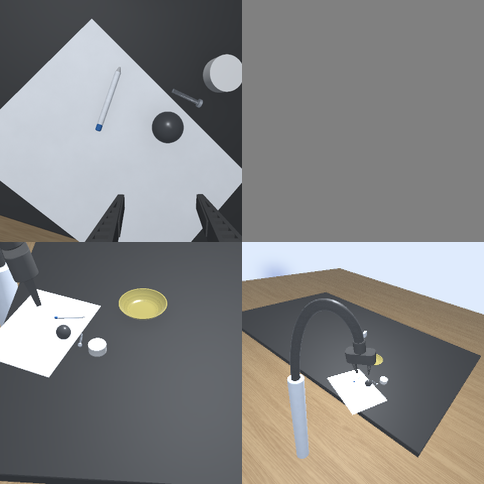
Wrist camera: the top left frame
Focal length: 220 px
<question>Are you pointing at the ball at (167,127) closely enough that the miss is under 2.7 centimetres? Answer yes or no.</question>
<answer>No</answer>
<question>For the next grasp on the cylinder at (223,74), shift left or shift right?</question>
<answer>right</answer>
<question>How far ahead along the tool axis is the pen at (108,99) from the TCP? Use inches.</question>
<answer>4.6</answer>
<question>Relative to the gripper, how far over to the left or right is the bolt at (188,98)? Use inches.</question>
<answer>right by 1.7</answer>
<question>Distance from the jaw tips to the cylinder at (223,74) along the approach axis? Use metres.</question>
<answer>0.133</answer>
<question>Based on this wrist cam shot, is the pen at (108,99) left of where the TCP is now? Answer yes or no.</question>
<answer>Yes</answer>
